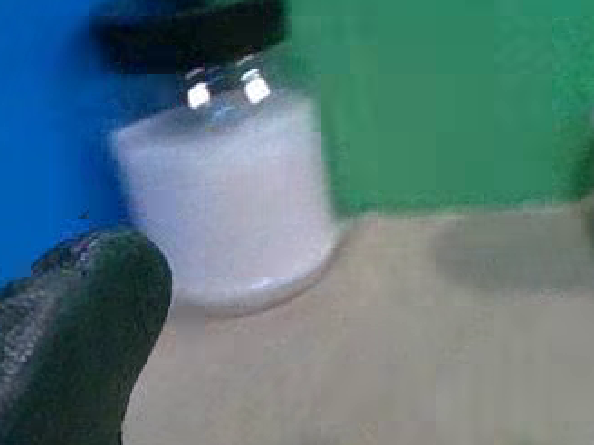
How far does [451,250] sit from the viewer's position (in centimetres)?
42.5

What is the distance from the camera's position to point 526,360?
0.338m

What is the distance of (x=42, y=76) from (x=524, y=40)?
258mm

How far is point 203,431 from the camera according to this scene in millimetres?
335

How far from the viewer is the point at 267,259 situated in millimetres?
399

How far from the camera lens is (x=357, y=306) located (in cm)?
39.6

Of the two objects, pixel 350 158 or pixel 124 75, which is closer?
pixel 124 75

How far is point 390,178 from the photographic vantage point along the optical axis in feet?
1.547

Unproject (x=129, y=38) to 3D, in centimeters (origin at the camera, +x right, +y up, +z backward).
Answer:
(-7.7, 8.5, -34.4)

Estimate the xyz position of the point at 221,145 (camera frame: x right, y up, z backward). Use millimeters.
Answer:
(-37, 38, -367)

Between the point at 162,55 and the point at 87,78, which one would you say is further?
the point at 87,78

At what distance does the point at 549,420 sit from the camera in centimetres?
30.4

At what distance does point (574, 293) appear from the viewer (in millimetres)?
374

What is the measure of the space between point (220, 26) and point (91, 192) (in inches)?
4.52

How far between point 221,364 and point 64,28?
186 mm

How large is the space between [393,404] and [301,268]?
108 millimetres

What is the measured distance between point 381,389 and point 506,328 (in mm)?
72

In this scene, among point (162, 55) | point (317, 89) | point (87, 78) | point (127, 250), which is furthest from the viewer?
point (317, 89)

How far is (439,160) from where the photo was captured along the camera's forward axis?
1.506 feet

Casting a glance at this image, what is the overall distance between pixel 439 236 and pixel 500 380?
0.128 m

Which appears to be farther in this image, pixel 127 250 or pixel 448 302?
pixel 448 302

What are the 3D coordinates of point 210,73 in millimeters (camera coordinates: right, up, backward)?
(-40, 70, -350)

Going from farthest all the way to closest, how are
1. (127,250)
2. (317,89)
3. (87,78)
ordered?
(317,89), (87,78), (127,250)
